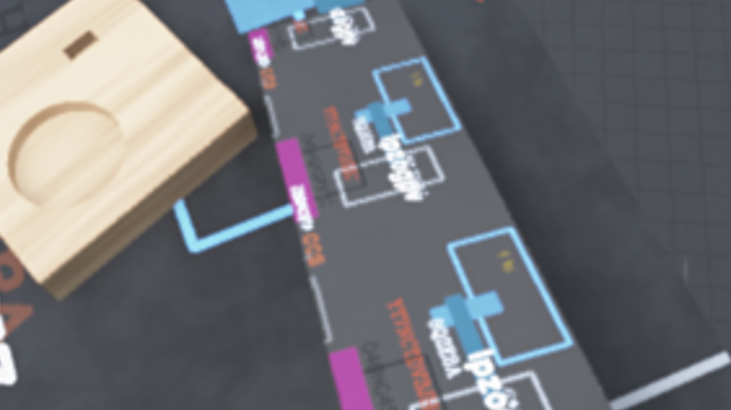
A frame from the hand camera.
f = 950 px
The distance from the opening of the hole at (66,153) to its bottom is 9 millimeters.
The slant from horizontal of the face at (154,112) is 0 deg.
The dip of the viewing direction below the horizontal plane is 68 deg.
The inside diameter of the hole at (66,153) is 45 millimeters.
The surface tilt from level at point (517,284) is 26 deg.
